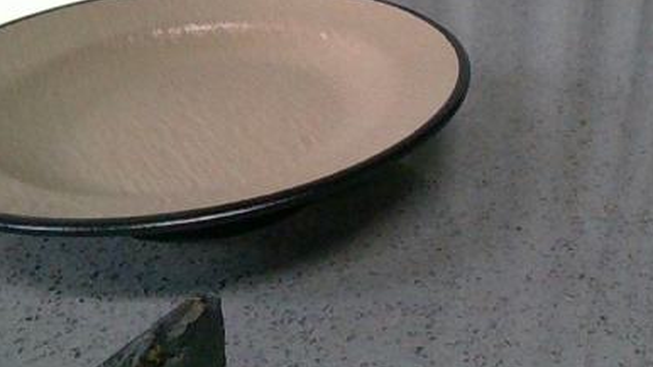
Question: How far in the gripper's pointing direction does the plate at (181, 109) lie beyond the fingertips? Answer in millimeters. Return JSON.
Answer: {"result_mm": 201}

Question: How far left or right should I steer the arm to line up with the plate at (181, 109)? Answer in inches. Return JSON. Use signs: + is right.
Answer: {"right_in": -4.8}

